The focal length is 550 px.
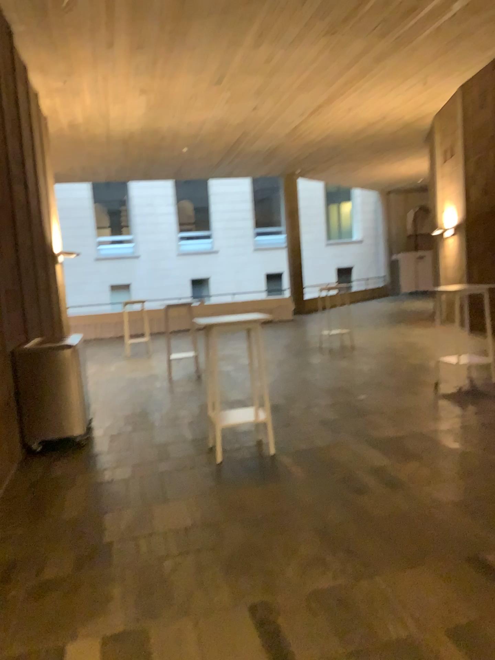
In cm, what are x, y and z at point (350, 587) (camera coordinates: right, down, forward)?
(50, 127, 264)

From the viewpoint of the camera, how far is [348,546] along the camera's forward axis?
3.05 metres

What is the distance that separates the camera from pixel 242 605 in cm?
256

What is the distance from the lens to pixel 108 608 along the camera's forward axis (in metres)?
2.62

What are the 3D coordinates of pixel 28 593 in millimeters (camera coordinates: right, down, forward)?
(-1124, 1393, 2840)

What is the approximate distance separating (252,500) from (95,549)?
1.08 metres

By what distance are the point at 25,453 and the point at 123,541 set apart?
2.12 m

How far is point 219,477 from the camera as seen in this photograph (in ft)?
14.0

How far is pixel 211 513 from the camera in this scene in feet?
11.9

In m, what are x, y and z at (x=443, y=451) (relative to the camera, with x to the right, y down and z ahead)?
(1.58, 1.03, 4.41)

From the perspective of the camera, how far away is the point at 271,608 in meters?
2.52

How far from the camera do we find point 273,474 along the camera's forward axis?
4.23 meters

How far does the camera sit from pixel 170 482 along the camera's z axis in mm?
4223

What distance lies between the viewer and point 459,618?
7.75 feet
